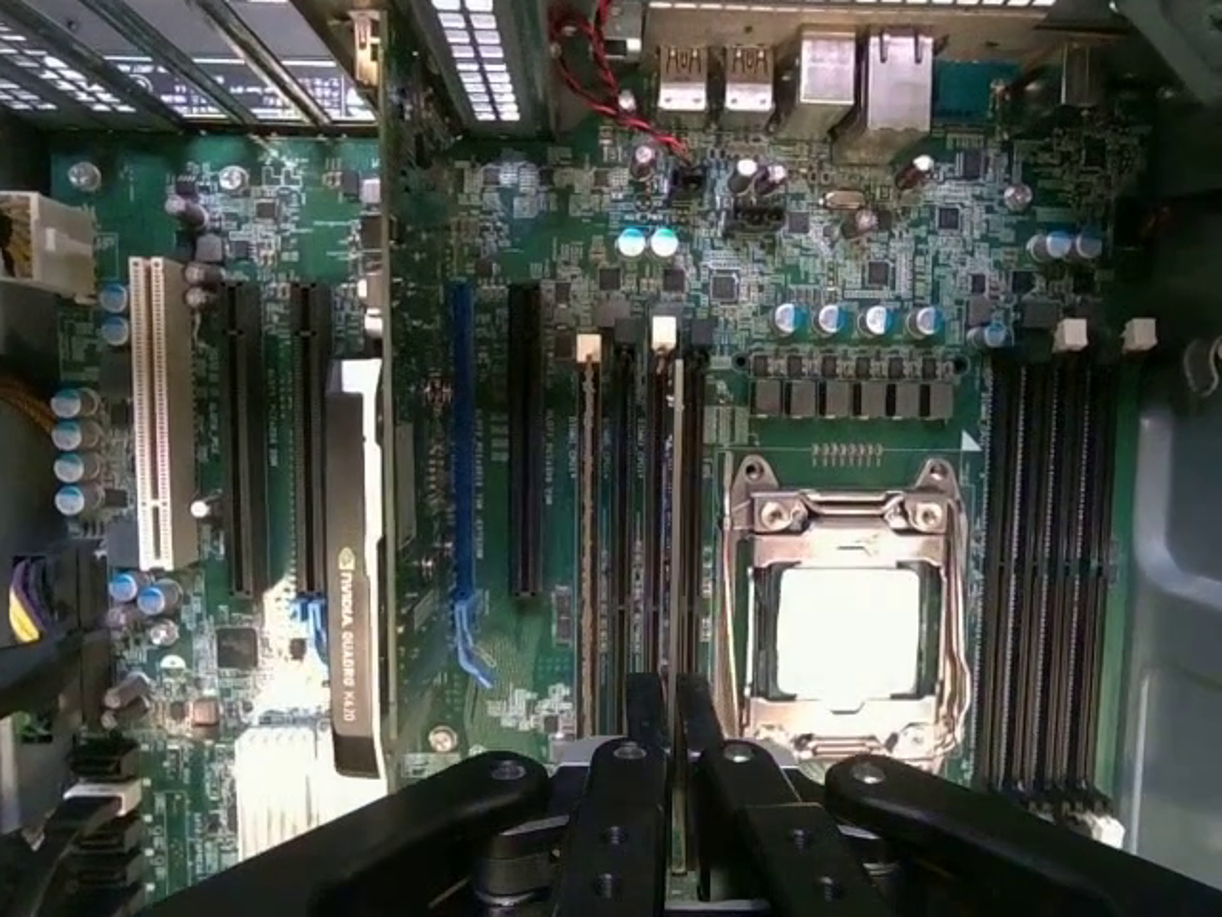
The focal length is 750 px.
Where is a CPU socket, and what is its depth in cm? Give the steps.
Pixel: (854, 621)
Endpoints: (749, 613), (963, 613)
Span in the image = 963 - 749 = 214 px
True span ≈ 6.6 cm
Distance = focal length · true span / span in the image = 750 · 6.6 / 214 = 23.1 cm
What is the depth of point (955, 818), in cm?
9.0
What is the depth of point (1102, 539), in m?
0.227
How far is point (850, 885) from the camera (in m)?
0.074
